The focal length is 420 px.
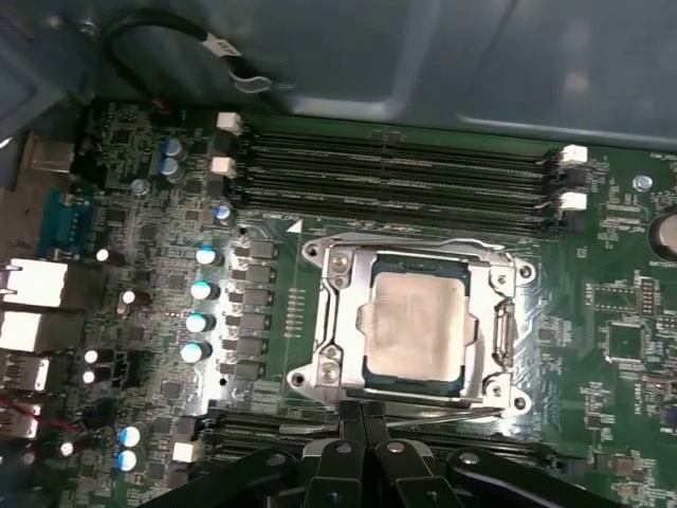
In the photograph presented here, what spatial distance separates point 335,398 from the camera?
0.573 feet

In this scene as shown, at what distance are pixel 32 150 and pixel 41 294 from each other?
0.189 ft

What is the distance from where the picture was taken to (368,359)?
0.567 ft

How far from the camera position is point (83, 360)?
0.18m

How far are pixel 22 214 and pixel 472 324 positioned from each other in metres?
0.19

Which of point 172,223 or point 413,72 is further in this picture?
point 172,223

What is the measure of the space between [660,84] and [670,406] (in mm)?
130

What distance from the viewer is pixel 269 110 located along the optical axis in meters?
0.19

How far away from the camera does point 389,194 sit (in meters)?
0.19

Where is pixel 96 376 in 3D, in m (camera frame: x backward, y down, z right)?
(-0.169, 0.048, -0.097)

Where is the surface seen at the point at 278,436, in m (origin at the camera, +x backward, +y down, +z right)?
(-0.171, 0.073, -0.023)

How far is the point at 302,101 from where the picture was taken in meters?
0.19

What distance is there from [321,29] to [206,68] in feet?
0.17

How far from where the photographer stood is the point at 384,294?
0.578 feet

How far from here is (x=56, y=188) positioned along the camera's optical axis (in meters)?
0.18

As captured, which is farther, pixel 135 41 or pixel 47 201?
pixel 47 201

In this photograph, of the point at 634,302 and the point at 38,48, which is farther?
the point at 634,302
